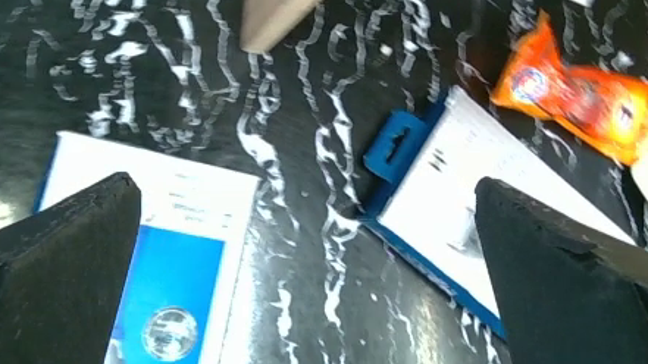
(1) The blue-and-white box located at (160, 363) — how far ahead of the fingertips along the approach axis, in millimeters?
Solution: 13
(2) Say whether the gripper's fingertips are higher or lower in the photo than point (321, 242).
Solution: higher
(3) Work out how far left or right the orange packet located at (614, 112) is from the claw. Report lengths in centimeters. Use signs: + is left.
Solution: -24.0
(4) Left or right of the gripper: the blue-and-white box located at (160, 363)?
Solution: left
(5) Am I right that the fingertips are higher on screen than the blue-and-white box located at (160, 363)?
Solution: yes
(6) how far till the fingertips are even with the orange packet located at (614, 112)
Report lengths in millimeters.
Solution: 216
